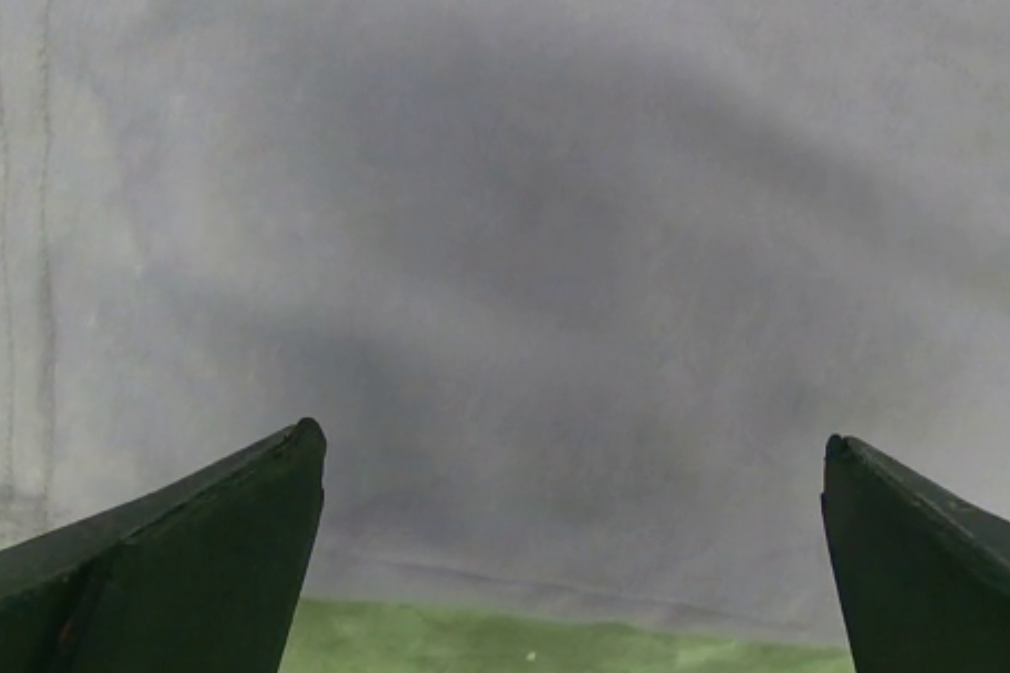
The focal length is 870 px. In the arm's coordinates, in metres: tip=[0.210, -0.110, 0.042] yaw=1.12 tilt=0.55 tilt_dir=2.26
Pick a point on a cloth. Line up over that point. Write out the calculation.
Cloth: pixel (596, 158)
Where the gripper would land: (537, 370)
Error right in the image ≈ 0.011 m
Error up in the image ≈ 0.043 m
Image right, in the arm's axes = (cos(yaw), sin(yaw)) = (cos(1.12), sin(1.12)) = (0.436, 0.900)
Image up, in the arm's axes = (-sin(yaw), cos(yaw)) = (-0.900, 0.436)
Move = error right × image right + error up × image up = 0.011 × (0.436, 0.900) + 0.043 × (-0.900, 0.436) = (-0.034, 0.029) m
Goal = tip + move = (0.210, -0.110) + (-0.034, 0.029) = (0.176, -0.081) m
Length of the move = √((-0.034)² + 0.029²) = 0.045 m
Lined up already (within 0.02 m)? 0.045 ≥ 0.02, so no
